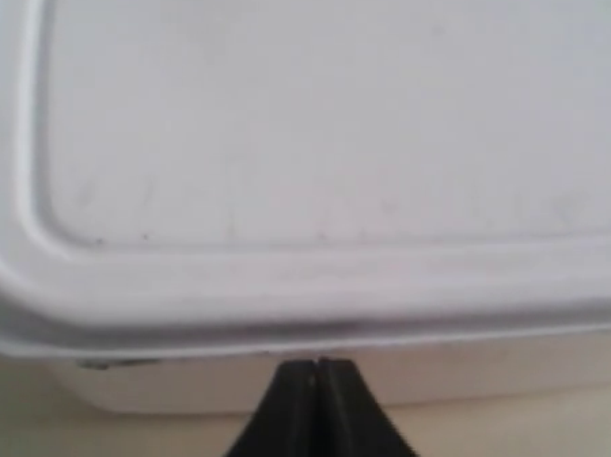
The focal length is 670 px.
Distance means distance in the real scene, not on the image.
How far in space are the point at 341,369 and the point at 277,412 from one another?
19 millimetres

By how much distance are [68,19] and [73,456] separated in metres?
0.09

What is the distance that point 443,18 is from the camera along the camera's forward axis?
0.473ft

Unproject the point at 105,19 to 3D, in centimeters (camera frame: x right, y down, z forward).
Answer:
(-3.8, -4.0, 12.9)

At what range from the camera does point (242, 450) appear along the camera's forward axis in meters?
0.09

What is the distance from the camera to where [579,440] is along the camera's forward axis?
6.43 inches

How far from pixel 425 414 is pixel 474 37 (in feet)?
0.29

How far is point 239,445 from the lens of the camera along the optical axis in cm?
8.7

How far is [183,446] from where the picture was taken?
151 millimetres

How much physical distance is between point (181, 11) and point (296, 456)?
0.297 ft

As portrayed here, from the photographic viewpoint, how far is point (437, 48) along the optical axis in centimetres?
13.9

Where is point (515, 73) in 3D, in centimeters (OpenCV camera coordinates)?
(4.3, -3.2, 13.9)

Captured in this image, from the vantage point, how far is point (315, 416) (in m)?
0.10

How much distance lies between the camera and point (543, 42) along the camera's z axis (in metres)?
0.14

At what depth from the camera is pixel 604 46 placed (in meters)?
0.15

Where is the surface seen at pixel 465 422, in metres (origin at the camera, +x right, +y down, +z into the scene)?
(0.039, 0.047, 0.162)
